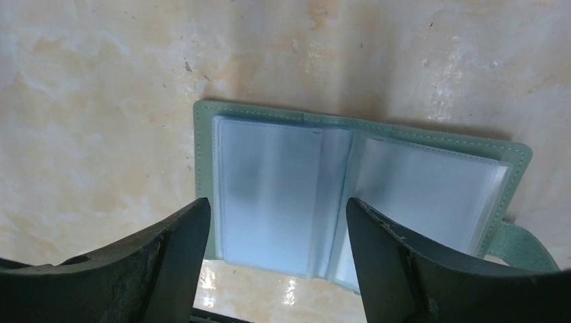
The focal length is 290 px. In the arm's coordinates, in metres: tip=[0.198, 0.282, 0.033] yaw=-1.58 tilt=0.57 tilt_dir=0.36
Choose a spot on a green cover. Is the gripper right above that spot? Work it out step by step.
Green cover: at (512, 245)
Going straight down, the gripper lands at: (282, 196)
Gap right in the image ~ 0.119 m
Gap up in the image ~ -0.017 m
Image right, in the arm's axes = (cos(yaw), sin(yaw)) = (cos(-1.58), sin(-1.58)) = (-0.009, -1.000)
Image up, in the arm's axes = (-sin(yaw), cos(yaw)) = (1.000, -0.009)
Move = gap right * image right + gap up * image up = 0.119 * (-0.009, -1.000) + (-0.017) * (1.000, -0.009) = (-0.018, -0.119) m
New position = tip + move = (0.198, 0.282) + (-0.018, -0.119) = (0.180, 0.163) m
Distance to move = sqrt((-0.018)**2 + (-0.119)**2) = 0.120 m
Lined up (within 0.02 m)? 0.120 >= 0.02, so no
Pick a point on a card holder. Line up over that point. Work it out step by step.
Card holder: at (286, 161)
Going straight down, the gripper lands at: (282, 196)
Gap right in the image ~ 0.003 m
Gap up in the image ~ 0.020 m
Image right, in the arm's axes = (cos(yaw), sin(yaw)) = (cos(-1.58), sin(-1.58)) = (-0.009, -1.000)
Image up, in the arm's axes = (-sin(yaw), cos(yaw)) = (1.000, -0.009)
Move = gap right * image right + gap up * image up = 0.003 * (-0.009, -1.000) + 0.020 * (1.000, -0.009) = (0.020, -0.003) m
New position = tip + move = (0.198, 0.282) + (0.020, -0.003) = (0.218, 0.279) m
Distance to move = sqrt(0.020**2 + (-0.003)**2) = 0.02022 m
Lined up before moving (within 0.02 m)? 0.02022 >= 0.02, so no
